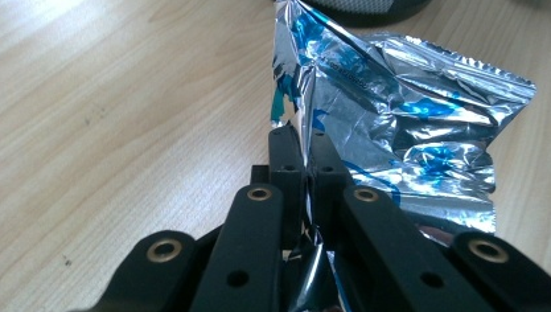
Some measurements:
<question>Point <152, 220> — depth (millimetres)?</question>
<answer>157mm</answer>
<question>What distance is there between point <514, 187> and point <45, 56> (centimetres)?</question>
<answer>32.1cm</answer>
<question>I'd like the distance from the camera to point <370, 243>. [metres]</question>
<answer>0.061m</answer>
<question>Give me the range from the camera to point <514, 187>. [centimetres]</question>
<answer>18.8cm</answer>
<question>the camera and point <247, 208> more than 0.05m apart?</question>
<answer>Yes</answer>
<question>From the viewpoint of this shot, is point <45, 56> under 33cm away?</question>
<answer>Yes</answer>
